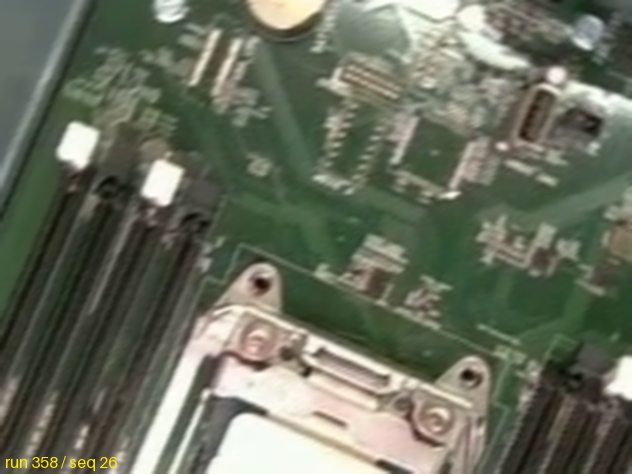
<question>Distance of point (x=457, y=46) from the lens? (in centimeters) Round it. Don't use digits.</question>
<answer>Twenty-four centimetres.</answer>
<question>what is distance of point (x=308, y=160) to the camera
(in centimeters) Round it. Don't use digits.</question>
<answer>Twenty-three centimetres.</answer>
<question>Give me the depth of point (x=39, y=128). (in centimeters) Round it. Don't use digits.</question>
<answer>Twenty-three centimetres.</answer>
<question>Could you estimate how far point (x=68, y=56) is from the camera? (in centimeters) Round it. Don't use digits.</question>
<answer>Twenty-three centimetres.</answer>
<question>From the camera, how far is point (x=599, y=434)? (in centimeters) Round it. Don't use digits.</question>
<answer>Twenty-three centimetres.</answer>
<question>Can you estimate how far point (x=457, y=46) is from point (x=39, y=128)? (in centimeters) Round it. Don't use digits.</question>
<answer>Ten centimetres.</answer>
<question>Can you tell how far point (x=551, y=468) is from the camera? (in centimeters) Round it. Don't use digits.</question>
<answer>Twenty-three centimetres.</answer>
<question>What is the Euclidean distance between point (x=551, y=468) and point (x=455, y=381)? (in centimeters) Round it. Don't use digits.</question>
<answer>Three centimetres.</answer>
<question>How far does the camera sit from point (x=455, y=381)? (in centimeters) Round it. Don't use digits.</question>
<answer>Twenty-three centimetres.</answer>
